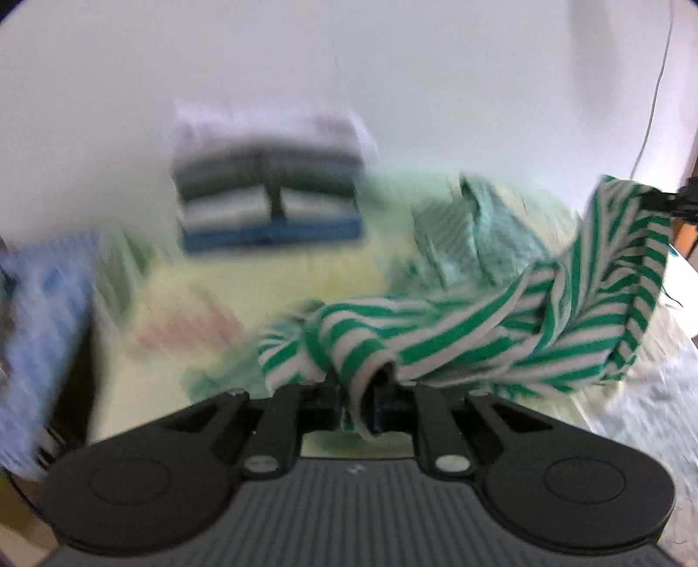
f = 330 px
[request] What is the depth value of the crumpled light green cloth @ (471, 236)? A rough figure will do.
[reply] Approximately 385 mm
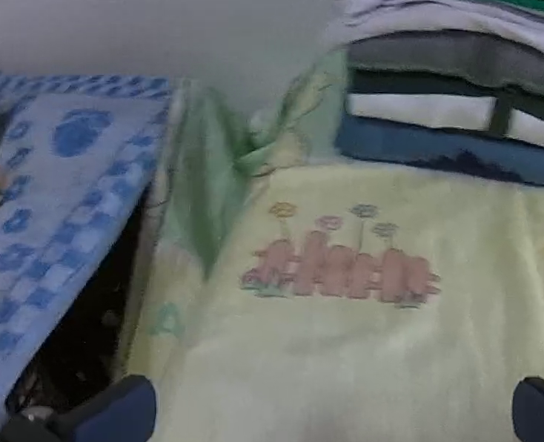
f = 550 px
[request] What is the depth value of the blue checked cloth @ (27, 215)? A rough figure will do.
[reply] Approximately 477 mm
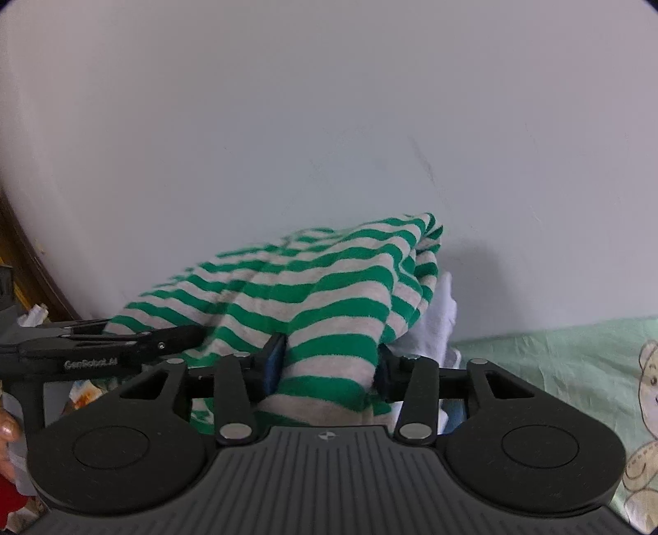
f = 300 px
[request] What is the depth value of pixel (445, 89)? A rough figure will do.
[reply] Approximately 208 mm
